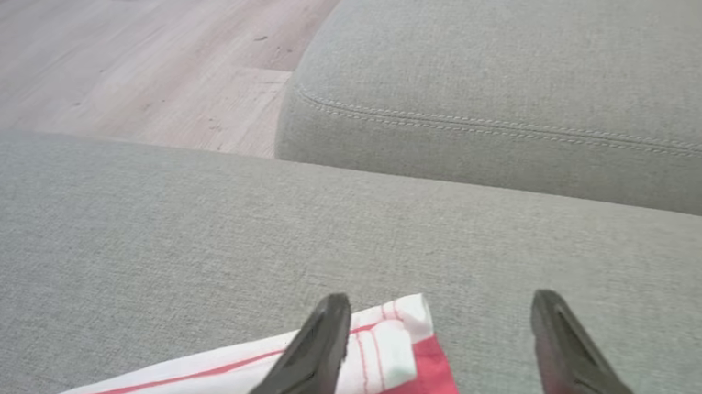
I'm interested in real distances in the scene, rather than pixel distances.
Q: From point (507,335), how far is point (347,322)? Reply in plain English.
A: About 96 mm apart.
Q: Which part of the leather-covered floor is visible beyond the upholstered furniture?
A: The visible floor is not covered in leather; it has a pale, wood-like surface.
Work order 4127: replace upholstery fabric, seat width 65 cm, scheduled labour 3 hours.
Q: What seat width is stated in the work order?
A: 65 cm
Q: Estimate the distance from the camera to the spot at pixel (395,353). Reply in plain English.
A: 139 mm or so.
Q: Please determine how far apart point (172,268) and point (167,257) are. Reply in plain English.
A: The distance is about 8 mm.
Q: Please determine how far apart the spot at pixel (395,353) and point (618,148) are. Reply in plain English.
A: I'd say 284 mm.
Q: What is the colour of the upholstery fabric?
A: The upholstery fabric is grey.
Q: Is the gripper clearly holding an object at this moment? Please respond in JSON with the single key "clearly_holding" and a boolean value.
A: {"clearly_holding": false}
